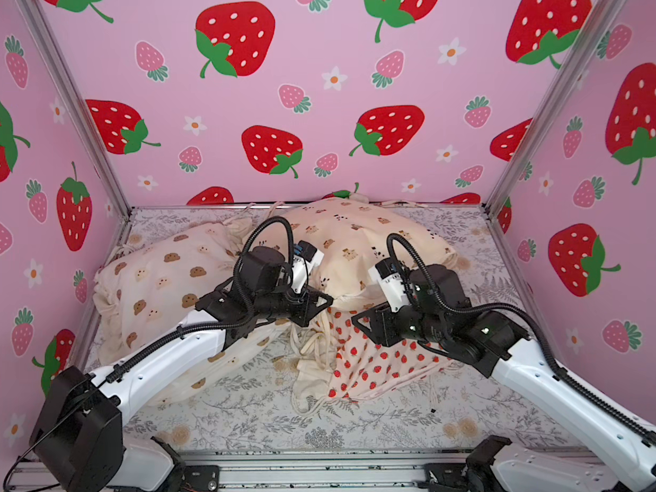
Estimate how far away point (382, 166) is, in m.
1.175
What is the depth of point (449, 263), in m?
0.956
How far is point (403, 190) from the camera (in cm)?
125.1
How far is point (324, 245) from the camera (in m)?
0.871
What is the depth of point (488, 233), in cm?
119.0
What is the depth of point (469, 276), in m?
1.083
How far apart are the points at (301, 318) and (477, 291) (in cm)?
60.4
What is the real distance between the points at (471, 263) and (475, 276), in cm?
4.7
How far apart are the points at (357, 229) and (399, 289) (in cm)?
23.9
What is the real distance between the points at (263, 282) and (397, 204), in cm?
79.4
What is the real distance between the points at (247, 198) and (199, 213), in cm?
16.4
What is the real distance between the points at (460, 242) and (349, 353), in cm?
54.2
